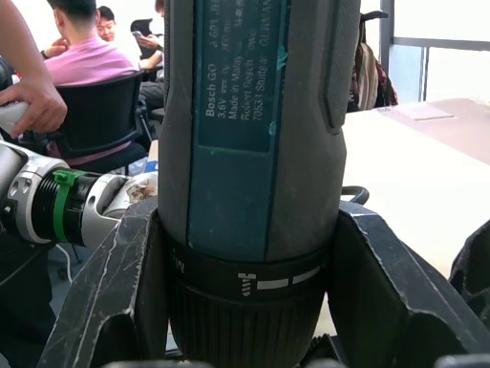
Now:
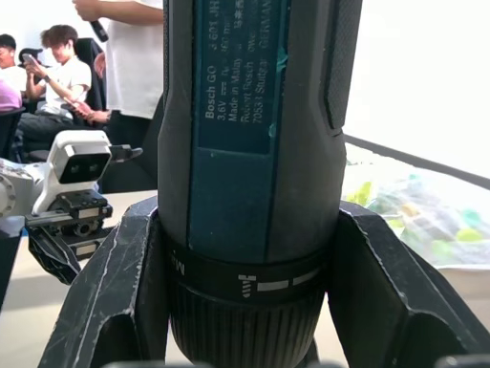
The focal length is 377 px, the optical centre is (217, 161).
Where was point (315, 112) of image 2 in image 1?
on the gripper
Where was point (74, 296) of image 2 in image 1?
on the gripper
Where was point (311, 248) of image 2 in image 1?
on the gripper
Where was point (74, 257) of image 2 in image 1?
hidden
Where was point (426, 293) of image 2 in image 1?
on the gripper
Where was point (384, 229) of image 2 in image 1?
on the gripper
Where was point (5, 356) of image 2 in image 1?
hidden
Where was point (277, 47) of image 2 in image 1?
on the gripper
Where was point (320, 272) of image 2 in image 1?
on the gripper
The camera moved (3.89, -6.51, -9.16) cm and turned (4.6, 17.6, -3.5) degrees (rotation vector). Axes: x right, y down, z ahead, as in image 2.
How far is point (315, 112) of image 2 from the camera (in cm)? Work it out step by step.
Same point in image 1: it moves with the camera, so can't triangulate
Depth by eye: about 6.3 cm
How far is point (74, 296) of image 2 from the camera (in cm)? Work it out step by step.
Same point in image 1: it moves with the camera, so can't triangulate
Depth by eye: about 6.1 cm
